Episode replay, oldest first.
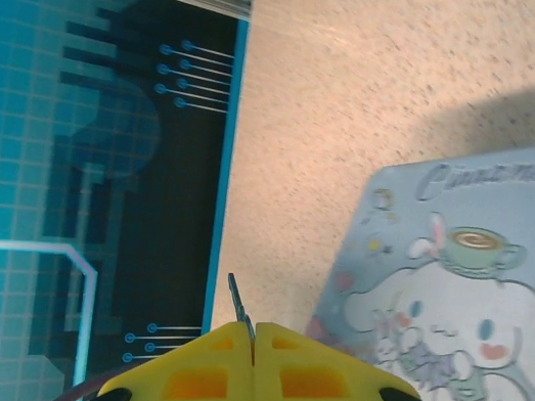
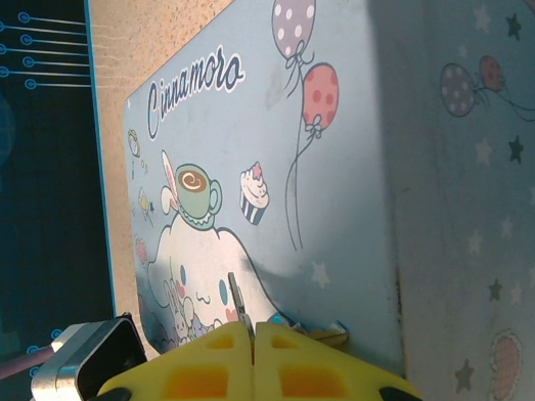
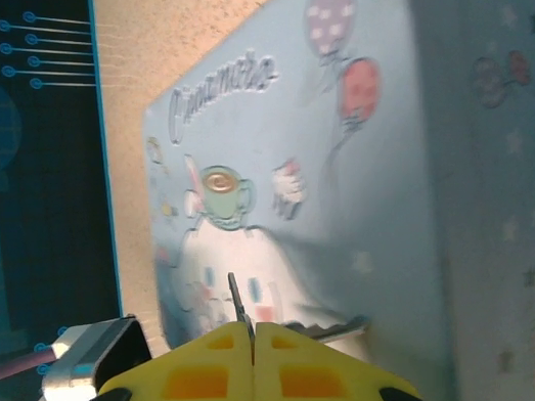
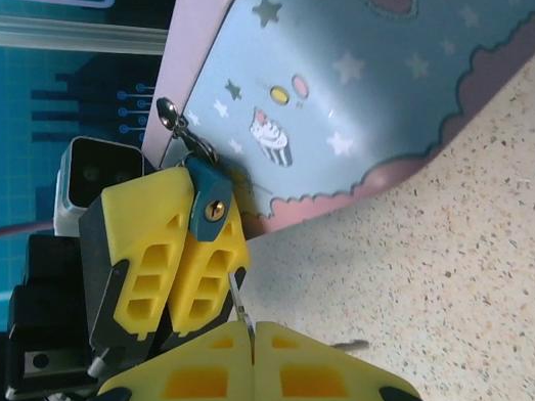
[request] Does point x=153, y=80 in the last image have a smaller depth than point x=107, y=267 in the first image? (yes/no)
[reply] no
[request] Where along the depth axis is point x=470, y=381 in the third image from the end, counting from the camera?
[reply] around 90mm
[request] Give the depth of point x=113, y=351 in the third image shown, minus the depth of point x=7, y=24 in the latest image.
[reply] -559mm
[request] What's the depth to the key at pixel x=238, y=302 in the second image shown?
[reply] around 115mm
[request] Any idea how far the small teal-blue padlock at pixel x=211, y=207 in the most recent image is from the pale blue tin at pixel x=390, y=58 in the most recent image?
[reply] around 80mm
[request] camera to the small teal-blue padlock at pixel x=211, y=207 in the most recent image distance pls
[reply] around 143mm
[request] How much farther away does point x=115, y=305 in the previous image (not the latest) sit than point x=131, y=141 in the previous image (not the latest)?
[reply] around 222mm
